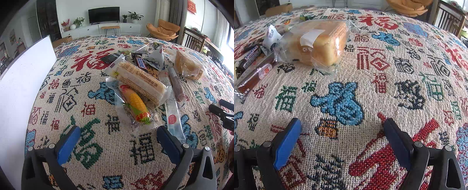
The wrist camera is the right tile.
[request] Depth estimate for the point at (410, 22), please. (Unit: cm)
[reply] 31.6
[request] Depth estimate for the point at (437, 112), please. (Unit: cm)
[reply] 12.6
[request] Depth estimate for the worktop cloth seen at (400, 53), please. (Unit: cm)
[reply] 19.1
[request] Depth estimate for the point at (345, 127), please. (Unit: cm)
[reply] 11.3
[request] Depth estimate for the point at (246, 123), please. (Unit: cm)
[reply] 10.2
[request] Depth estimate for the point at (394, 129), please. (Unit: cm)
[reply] 9.0
